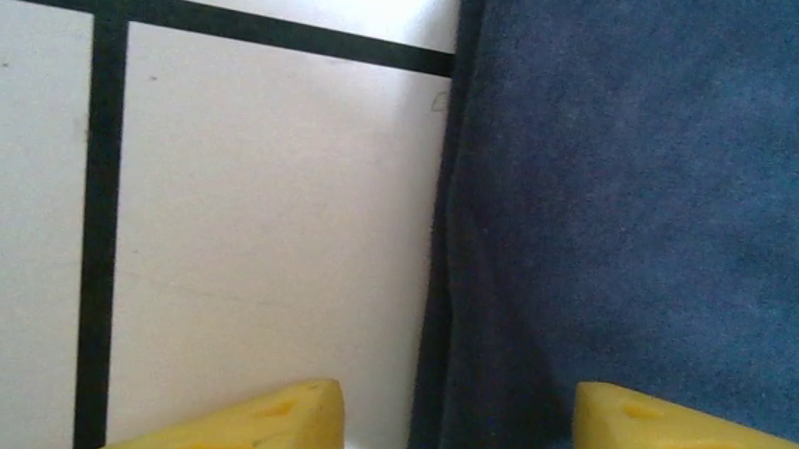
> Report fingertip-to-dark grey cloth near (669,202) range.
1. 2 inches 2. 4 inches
1. 2 inches
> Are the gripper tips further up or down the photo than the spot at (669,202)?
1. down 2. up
1. down
